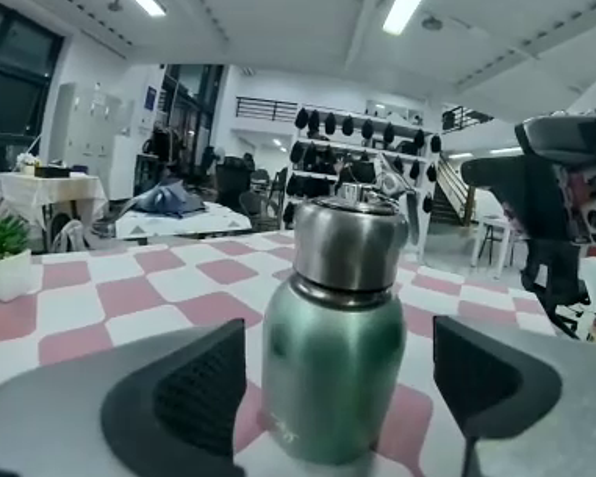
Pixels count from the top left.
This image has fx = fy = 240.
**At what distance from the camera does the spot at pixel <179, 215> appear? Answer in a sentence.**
Looking through the camera, the spot at pixel <179, 215> is about 1229 millimetres away.

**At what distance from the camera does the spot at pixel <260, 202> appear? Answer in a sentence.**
Looking through the camera, the spot at pixel <260, 202> is about 3084 millimetres away.

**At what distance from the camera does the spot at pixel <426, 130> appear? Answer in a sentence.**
Looking through the camera, the spot at pixel <426, 130> is about 2604 millimetres away.

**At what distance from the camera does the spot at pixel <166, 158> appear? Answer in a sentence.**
Looking through the camera, the spot at pixel <166, 158> is about 4737 millimetres away.

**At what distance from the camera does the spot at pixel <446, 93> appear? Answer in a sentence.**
Looking through the camera, the spot at pixel <446, 93> is about 2838 millimetres away.

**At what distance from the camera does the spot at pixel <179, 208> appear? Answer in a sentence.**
Looking through the camera, the spot at pixel <179, 208> is about 1258 millimetres away.

